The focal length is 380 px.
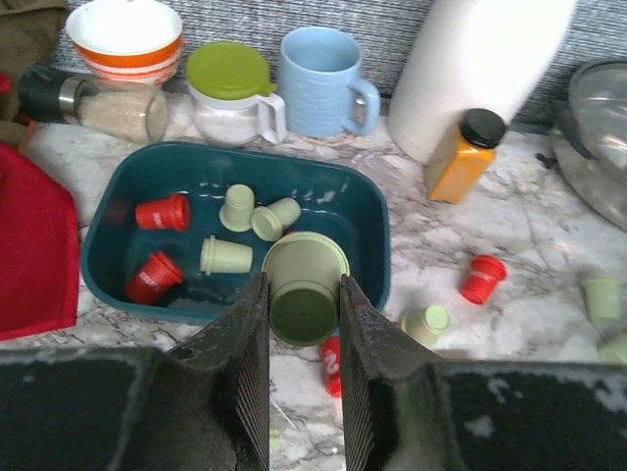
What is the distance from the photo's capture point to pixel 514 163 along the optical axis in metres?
0.498

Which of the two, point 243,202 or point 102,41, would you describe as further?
point 102,41

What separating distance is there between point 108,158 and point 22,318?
0.182 metres

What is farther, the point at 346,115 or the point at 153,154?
the point at 346,115

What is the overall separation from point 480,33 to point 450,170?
127 mm

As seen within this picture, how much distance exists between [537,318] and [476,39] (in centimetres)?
27.8

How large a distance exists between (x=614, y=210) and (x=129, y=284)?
51.9 centimetres

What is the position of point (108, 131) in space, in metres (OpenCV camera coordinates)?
(-0.216, -0.111, 0.402)

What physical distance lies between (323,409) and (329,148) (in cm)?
29.0

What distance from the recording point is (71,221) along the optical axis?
0.358 meters

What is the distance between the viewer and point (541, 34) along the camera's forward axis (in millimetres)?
334

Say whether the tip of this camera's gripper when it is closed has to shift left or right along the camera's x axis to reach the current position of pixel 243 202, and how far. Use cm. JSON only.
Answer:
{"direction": "left", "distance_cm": 5.8}

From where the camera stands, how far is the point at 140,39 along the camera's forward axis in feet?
1.330

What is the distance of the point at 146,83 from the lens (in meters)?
0.418

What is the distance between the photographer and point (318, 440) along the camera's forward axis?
0.307 meters

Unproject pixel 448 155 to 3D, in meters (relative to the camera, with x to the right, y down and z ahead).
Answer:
(0.140, -0.084, 0.398)

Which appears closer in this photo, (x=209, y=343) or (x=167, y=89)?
(x=209, y=343)

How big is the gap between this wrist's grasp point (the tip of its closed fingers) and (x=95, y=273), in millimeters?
216

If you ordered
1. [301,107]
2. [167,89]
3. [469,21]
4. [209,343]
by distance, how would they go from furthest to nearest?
[167,89] → [301,107] → [469,21] → [209,343]

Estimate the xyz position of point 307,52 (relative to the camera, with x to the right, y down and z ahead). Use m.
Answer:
(-0.007, -0.215, 0.446)

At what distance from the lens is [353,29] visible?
0.485 m

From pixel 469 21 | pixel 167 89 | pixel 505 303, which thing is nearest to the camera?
pixel 469 21

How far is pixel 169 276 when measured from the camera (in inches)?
12.79

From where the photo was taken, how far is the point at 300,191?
0.394 m

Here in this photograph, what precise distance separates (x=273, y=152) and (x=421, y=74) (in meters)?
0.182

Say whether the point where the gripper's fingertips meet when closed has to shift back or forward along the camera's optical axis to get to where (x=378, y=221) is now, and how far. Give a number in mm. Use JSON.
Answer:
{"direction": "forward", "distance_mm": 203}

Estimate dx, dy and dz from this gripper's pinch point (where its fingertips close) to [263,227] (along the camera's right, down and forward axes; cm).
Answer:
(-4.2, -2.7, 22.2)
